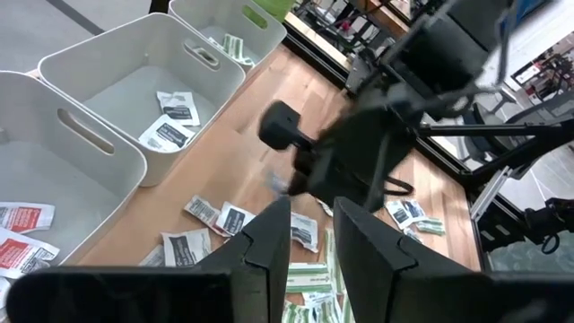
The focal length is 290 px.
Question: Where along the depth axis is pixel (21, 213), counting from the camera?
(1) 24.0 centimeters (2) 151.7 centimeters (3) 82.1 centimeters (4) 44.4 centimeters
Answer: 1

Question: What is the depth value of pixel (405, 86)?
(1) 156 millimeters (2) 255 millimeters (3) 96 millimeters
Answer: 2

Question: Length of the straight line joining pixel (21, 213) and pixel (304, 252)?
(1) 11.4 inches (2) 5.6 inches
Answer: 1

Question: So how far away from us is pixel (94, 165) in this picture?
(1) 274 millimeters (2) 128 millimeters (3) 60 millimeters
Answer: 1

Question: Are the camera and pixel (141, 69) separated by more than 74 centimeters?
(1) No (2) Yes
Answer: 1

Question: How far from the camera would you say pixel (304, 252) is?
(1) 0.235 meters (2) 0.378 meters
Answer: 2

